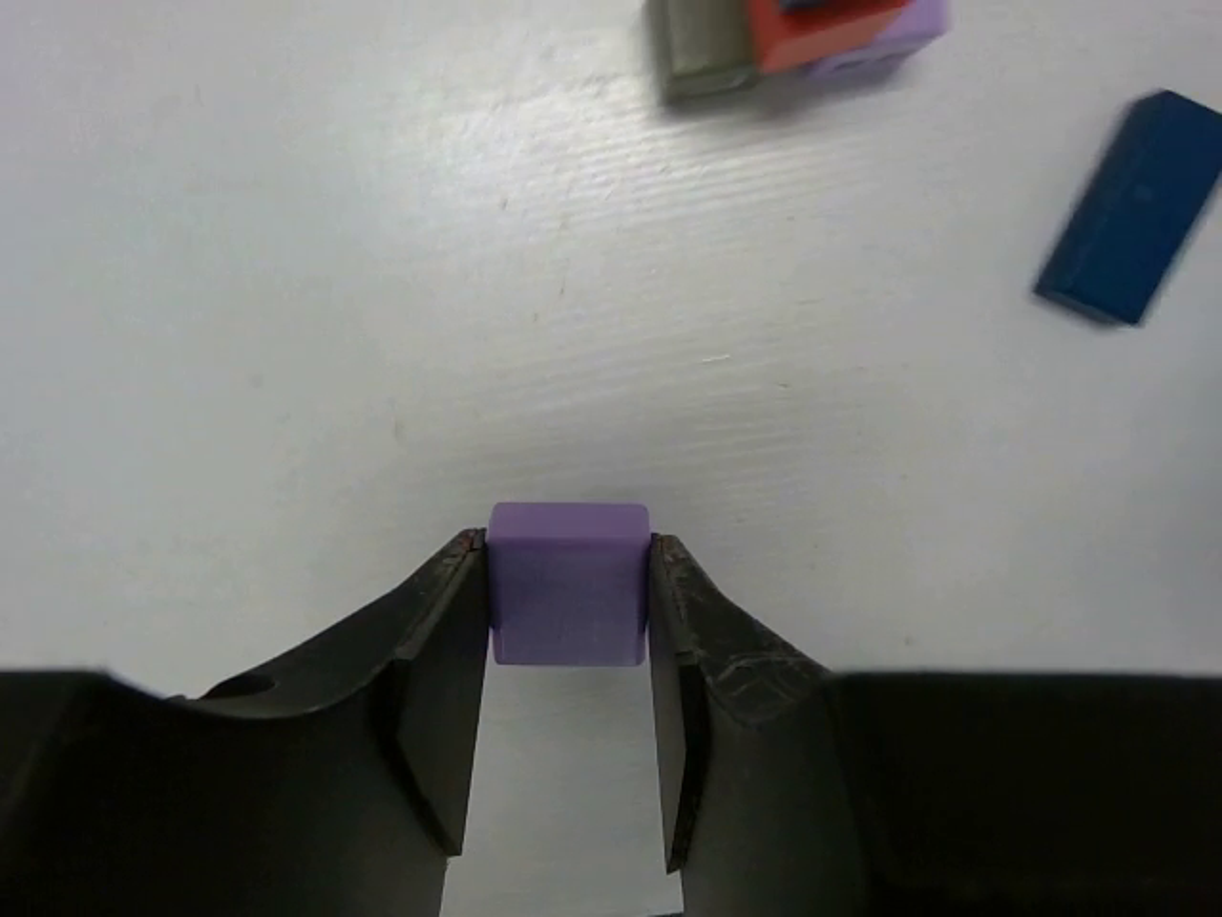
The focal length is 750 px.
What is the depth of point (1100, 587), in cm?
25.4
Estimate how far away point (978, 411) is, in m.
0.241
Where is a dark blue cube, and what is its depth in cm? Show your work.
Location: (1142, 201)
Edge pixels: (1090, 183), (1186, 235)
Apparent size = √((1186 − 1090)² + (235 − 183)²) = 109 px
Real size ≈ 3.0 cm
Depth = focal length × real size ÷ apparent size = 750 × 3.0 ÷ 109 = 20.6 cm
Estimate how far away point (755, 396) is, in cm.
24.1
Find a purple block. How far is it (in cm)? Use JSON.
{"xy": [566, 562], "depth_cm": 13.5}
